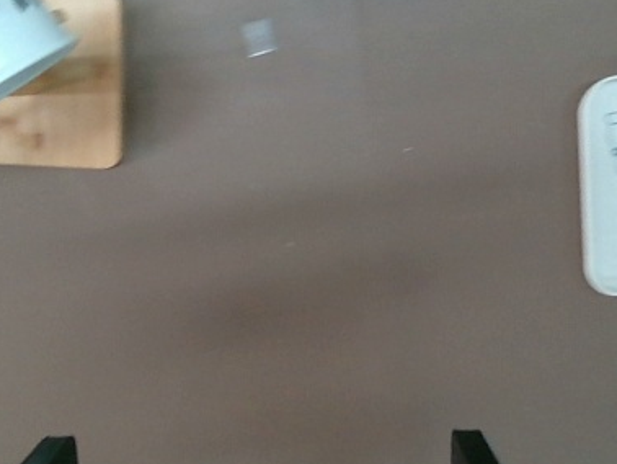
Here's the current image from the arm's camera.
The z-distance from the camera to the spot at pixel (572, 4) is 23 in.
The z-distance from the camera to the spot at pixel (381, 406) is 26 in.
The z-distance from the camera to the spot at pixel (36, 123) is 23 in.
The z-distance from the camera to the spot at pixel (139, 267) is 24 in.
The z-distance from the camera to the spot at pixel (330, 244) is 24 in.
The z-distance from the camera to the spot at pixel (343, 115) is 23 in.
